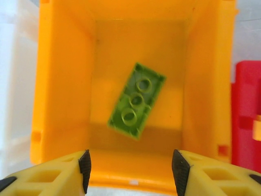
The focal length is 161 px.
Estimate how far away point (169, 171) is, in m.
0.14
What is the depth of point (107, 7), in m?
0.14
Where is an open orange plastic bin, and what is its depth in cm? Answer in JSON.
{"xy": [61, 81], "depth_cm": 11.8}
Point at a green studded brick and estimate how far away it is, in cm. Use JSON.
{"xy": [136, 100], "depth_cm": 14.8}
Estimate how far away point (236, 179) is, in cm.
6.0
